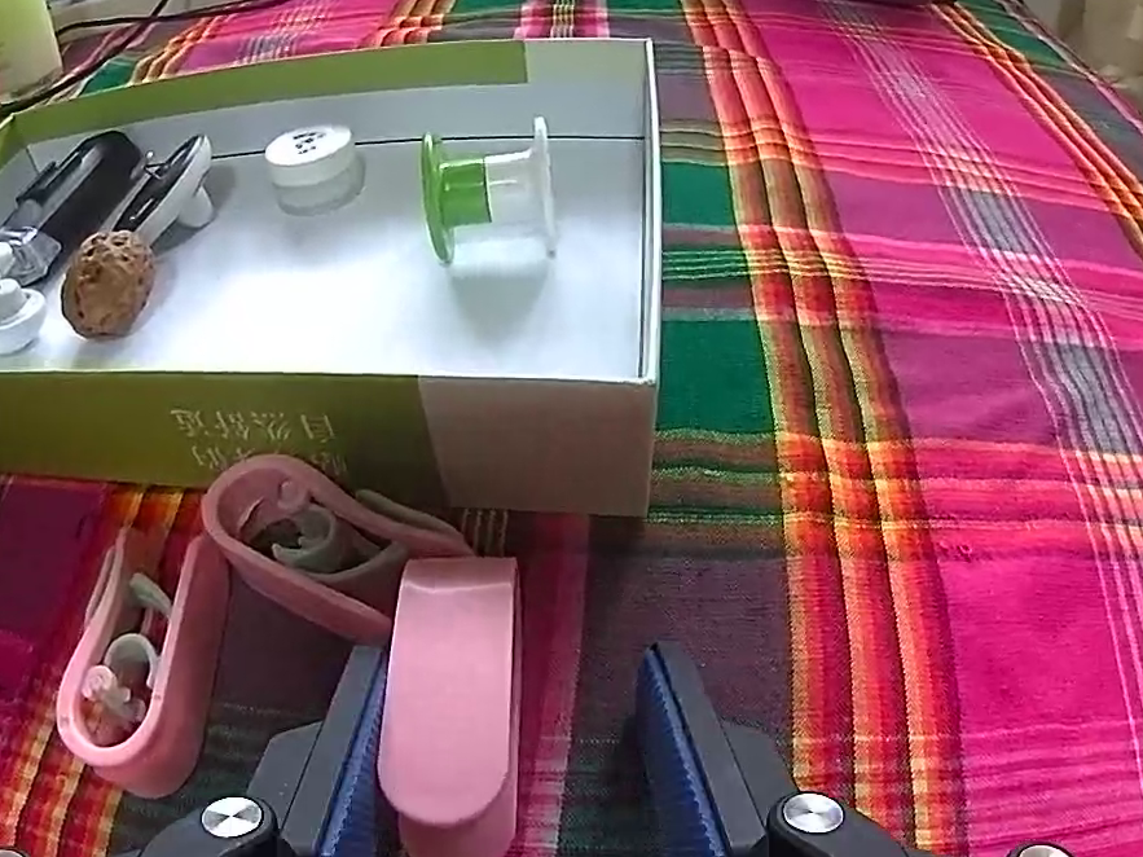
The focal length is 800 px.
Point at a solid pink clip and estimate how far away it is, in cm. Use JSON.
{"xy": [449, 708], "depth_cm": 10.5}
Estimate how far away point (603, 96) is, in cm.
22.2
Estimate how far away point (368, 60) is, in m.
0.222
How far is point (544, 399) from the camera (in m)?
0.124
